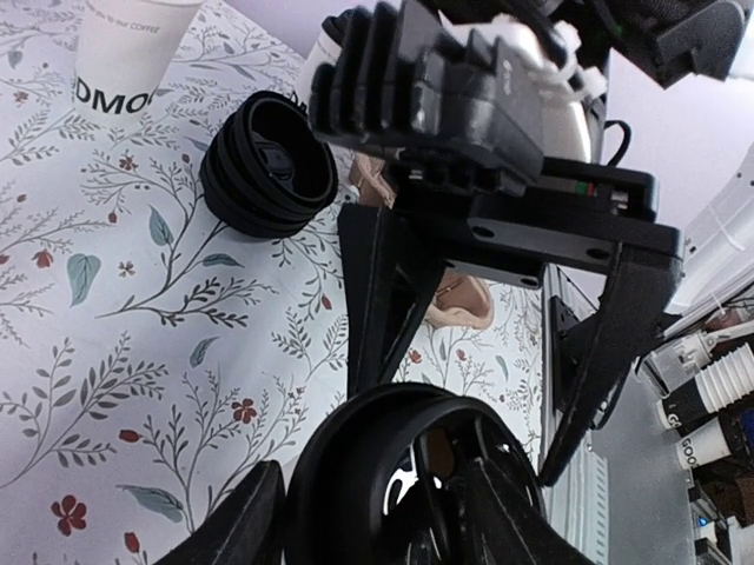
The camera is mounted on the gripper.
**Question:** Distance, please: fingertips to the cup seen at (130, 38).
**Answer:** 10.4 inches

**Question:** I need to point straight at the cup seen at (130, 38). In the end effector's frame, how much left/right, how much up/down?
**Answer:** left by 5.9 inches / up by 5.5 inches

